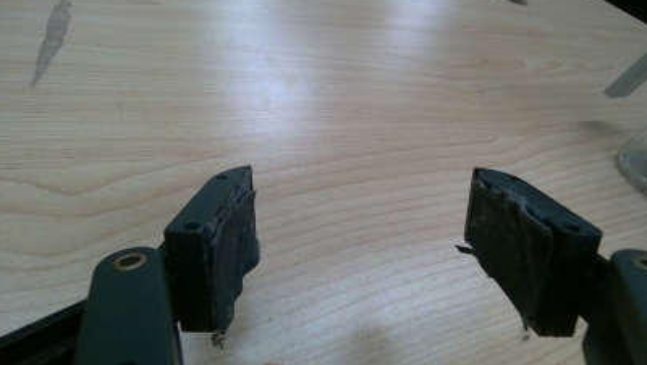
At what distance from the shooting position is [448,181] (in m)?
0.180

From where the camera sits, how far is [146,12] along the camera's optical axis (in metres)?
0.223

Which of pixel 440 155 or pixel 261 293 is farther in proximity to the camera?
pixel 440 155

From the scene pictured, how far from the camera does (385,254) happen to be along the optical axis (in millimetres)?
142

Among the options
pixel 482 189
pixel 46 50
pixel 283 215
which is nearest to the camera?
pixel 482 189

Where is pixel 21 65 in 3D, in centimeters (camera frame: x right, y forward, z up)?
(-14.3, 16.8, 5.6)

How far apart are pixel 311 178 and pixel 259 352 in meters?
0.078

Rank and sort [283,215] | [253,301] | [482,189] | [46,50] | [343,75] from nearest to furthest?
[482,189]
[253,301]
[283,215]
[46,50]
[343,75]

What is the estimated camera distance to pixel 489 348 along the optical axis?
0.409 feet

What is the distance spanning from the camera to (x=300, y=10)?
0.901 ft

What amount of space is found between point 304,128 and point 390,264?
0.273 ft

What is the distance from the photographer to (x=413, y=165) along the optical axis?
18.2cm

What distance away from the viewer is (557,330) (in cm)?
7.2

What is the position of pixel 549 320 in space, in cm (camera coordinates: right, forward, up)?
(4.7, 7.1, -2.9)

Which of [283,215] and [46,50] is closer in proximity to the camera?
[283,215]

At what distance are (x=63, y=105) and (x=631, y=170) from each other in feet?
1.054

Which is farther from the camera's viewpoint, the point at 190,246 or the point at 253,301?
the point at 253,301

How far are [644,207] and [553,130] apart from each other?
0.070 metres

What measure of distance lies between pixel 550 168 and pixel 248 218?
196mm

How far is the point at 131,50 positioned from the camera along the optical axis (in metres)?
0.194

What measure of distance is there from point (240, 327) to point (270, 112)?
11.2 centimetres

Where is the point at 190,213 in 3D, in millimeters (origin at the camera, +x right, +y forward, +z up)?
(-27, 72, -6)

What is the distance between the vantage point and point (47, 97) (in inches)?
6.22
